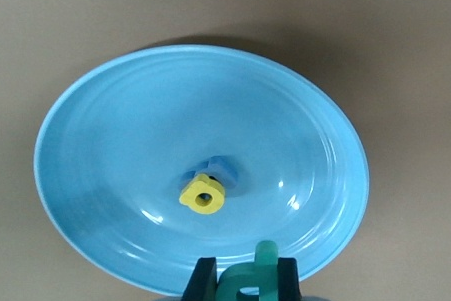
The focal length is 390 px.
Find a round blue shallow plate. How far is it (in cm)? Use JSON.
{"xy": [157, 111], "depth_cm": 22.5}
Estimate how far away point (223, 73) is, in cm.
21.2
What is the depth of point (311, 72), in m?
0.221
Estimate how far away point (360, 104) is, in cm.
23.3
